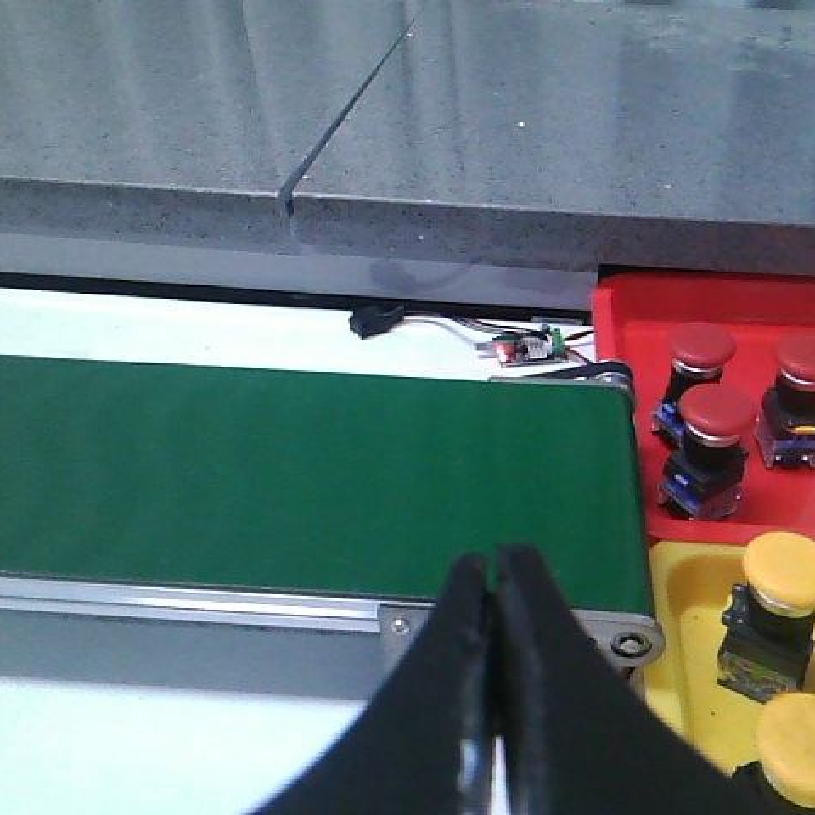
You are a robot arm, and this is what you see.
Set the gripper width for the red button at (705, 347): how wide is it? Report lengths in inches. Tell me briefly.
For the red button at (705, 347), the width is 1.4 inches.
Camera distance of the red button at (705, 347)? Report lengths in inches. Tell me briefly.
The range from the camera to the red button at (705, 347) is 18.2 inches.
